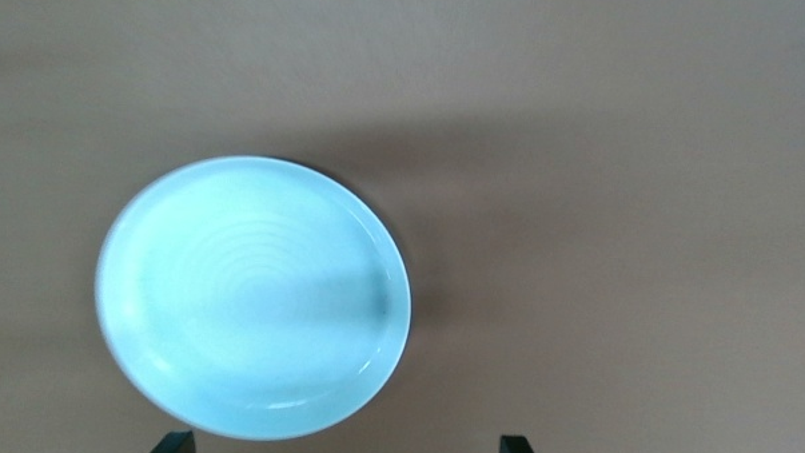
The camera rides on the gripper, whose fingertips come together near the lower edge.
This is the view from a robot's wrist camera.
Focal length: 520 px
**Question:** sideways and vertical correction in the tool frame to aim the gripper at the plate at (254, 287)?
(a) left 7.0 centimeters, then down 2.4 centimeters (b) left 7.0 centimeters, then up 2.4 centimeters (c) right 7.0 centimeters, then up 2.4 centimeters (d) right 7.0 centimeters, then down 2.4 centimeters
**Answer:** (b)

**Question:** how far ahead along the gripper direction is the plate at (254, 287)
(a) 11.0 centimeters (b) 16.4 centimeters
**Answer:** (b)

